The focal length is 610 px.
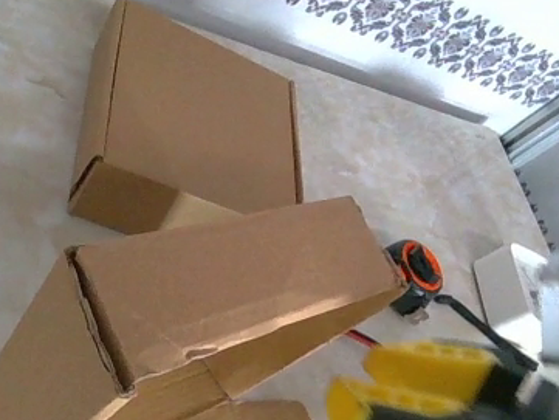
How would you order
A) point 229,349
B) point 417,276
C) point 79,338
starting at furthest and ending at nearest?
point 417,276 → point 229,349 → point 79,338

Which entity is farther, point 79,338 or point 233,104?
point 233,104

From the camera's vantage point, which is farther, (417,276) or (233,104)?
(417,276)

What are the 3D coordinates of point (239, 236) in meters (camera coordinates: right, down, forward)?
(-0.015, 0.010, 0.232)

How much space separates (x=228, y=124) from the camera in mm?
432

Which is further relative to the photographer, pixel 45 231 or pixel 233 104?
pixel 233 104

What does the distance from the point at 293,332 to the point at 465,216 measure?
42.0cm

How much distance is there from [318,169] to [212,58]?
0.150 meters

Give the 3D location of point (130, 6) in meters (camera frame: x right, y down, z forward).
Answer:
(-0.105, -0.143, 0.436)

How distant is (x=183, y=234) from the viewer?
21.6 cm

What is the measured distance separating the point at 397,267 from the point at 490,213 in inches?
10.08

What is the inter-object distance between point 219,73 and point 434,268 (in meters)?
0.237

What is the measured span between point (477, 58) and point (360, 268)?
1.807 feet

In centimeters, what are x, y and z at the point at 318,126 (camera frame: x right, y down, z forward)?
(3.5, -7.7, 59.6)

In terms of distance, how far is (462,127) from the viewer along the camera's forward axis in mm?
786

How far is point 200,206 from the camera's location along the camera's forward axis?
0.383 metres

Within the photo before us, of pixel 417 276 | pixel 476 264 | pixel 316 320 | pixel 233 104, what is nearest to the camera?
pixel 316 320

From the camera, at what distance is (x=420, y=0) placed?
2.142ft

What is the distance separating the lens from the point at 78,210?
1.223 feet

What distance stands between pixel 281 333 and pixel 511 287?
35.4 centimetres

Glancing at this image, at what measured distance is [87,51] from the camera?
1.514ft

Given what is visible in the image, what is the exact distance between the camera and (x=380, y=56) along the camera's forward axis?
70.3 centimetres

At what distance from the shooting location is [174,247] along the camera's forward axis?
8.27 inches
